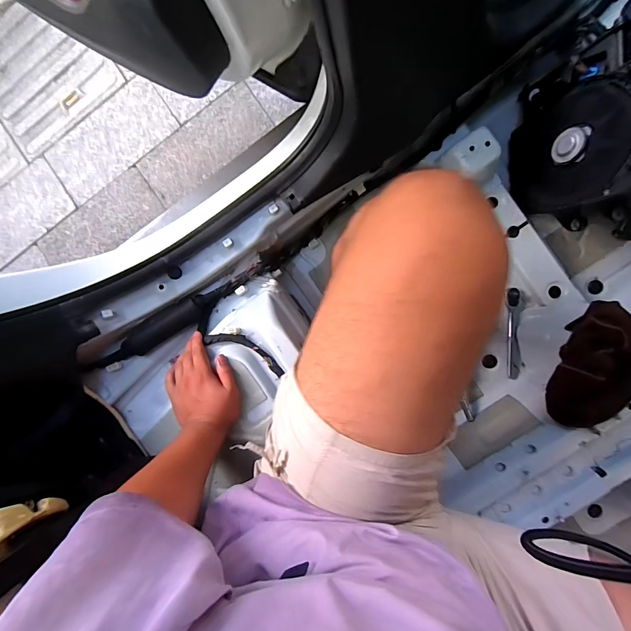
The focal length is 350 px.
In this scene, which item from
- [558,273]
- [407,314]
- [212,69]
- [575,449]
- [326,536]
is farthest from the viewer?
[558,273]

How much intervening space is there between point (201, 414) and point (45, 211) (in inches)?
38.00

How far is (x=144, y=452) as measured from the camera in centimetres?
60.2

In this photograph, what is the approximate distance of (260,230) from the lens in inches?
26.41

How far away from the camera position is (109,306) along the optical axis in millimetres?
600

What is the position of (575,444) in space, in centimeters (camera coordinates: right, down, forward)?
(46.1, 23.1, 61.6)

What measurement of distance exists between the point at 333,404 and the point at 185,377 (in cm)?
36.5

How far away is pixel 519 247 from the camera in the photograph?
0.740 meters

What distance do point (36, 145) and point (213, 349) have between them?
3.263 feet

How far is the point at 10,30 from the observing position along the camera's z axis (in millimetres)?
1106

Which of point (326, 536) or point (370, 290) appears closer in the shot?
point (370, 290)

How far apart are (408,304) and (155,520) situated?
0.994ft

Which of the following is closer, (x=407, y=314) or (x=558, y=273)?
(x=407, y=314)

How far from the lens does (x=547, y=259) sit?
727mm

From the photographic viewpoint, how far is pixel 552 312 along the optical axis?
73.5 centimetres

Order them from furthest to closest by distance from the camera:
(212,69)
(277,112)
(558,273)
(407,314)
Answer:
(277,112), (558,273), (212,69), (407,314)

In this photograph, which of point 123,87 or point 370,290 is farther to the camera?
point 123,87

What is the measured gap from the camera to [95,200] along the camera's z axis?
1.090 meters

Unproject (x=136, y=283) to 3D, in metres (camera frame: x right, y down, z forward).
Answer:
(-0.312, -0.053, 0.624)

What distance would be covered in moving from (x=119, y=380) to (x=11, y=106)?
1054 mm

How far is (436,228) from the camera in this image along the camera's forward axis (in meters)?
0.239

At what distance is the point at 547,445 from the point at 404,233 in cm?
59.8

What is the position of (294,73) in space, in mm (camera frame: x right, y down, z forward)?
(-38, -424, 660)
